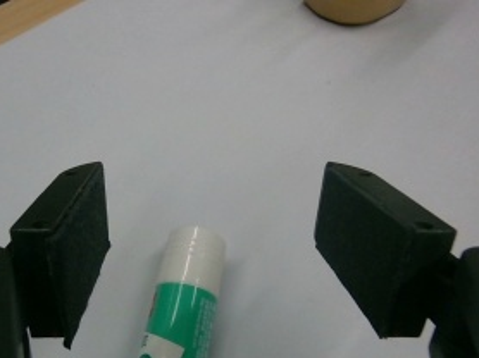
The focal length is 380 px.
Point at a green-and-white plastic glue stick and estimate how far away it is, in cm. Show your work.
Position in the image: (174, 348)
Opposite edges: (151, 317), (211, 331)
Size in the image = √((211 − 151)² + (331 − 317)²) = 62 px
True size ≈ 2.3 cm
Distance = focal length × true size / size in the image = 380 × 2.3 / 62 = 14.1 cm
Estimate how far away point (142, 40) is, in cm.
27.9
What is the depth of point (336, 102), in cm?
22.6
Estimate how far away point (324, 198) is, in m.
0.106
